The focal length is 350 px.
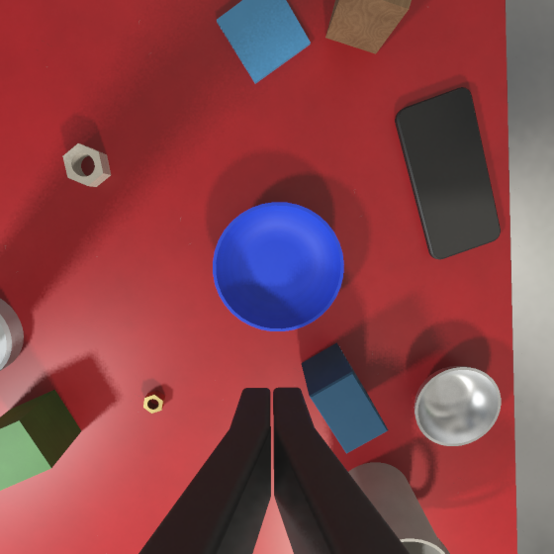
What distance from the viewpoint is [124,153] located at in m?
0.327

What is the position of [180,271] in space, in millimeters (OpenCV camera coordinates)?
(-98, -6, 351)

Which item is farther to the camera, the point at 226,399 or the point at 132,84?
the point at 226,399

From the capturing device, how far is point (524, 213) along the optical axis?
104.0 cm

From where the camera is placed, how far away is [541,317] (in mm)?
1108

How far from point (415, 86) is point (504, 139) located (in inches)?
4.04

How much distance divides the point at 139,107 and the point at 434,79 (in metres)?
0.276

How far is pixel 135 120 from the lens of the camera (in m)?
0.322

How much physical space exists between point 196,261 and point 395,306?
21.3 centimetres

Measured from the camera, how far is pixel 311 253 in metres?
0.348

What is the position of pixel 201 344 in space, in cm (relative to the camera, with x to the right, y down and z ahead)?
(-8.0, 7.2, 36.7)

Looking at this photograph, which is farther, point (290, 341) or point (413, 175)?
point (290, 341)

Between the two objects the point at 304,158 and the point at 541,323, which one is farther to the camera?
the point at 541,323

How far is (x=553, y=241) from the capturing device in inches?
41.77

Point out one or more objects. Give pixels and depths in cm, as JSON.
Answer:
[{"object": "block", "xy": [341, 399], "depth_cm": 31.0}, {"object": "mug", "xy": [398, 507], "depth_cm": 34.4}, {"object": "phone", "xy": [448, 173], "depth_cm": 33.5}, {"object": "bowl", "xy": [278, 266], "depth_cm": 35.0}, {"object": "nut", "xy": [151, 406], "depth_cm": 37.3}, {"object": "tile", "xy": [263, 35], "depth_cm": 30.8}]

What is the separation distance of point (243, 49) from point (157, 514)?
503 millimetres

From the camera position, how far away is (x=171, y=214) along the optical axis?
13.38 inches

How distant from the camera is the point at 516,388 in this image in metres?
1.154
